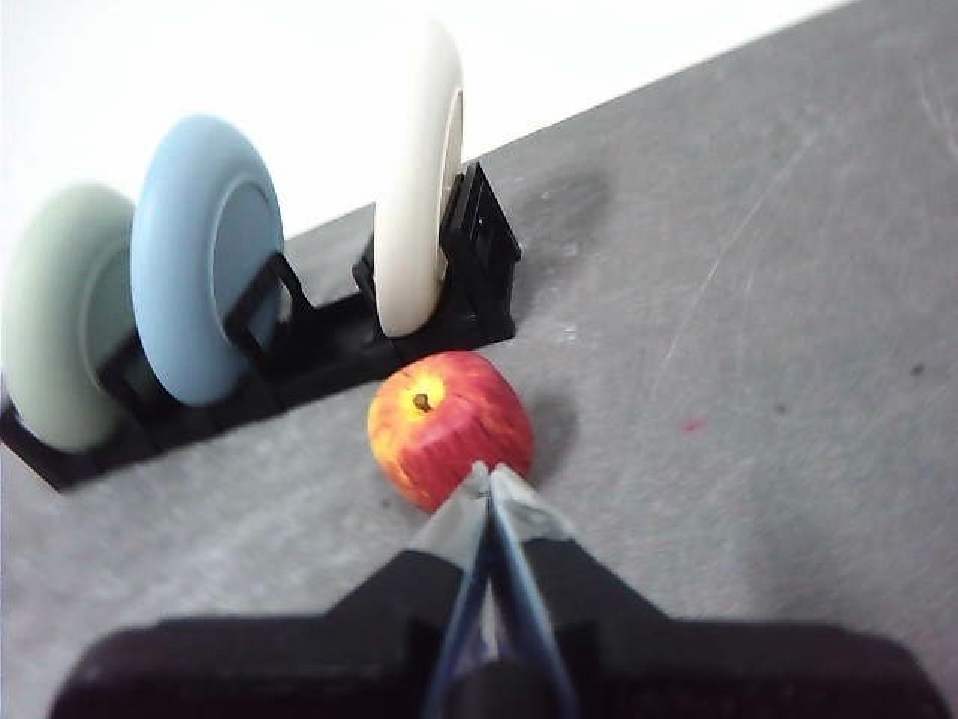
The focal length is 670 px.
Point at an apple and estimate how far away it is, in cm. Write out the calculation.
Pixel: (446, 412)
Opposite edges: (374, 455), (518, 400)
Apparent size = √((518 − 374)² + (455 − 400)²) = 154 px
Physical size ≈ 6.7 cm
Depth = focal length × physical size ÷ apparent size = 670 × 6.7 ÷ 154 = 29.1 cm
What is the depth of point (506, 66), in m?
0.712
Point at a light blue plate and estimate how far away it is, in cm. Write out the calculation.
Pixel: (207, 225)
Opposite edges: (164, 385), (237, 130)
Apparent size = √((237 − 164)² + (385 − 130)²) = 265 px
Physical size ≈ 17.5 cm
Depth = focal length × physical size ÷ apparent size = 670 × 17.5 ÷ 265 = 44.2 cm
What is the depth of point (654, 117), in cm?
61.6
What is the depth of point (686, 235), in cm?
42.8
